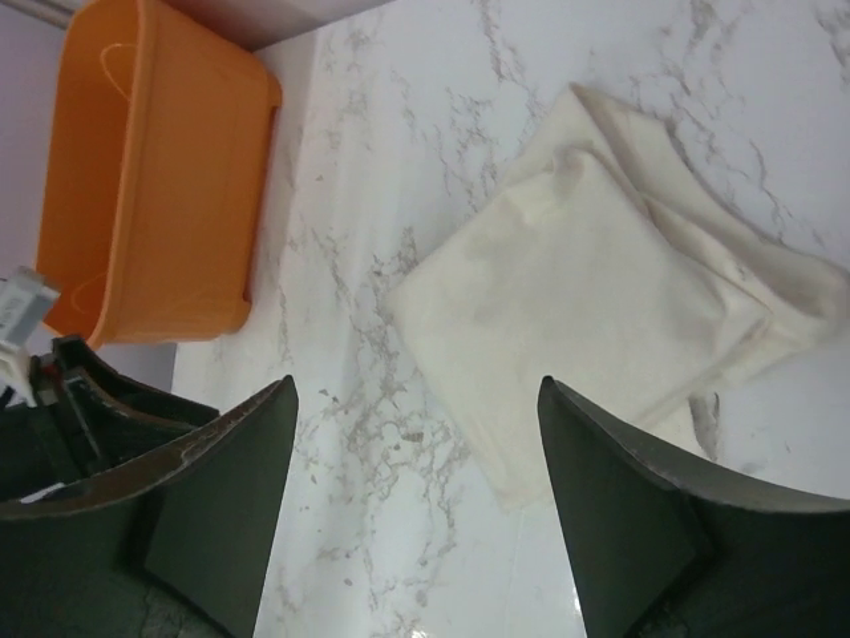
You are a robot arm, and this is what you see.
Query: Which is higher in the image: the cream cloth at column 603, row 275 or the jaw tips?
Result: The cream cloth at column 603, row 275.
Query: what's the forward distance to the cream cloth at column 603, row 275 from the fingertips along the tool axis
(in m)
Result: 0.152 metres.
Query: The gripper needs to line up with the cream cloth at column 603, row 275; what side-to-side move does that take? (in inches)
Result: 4.6 inches to the right.
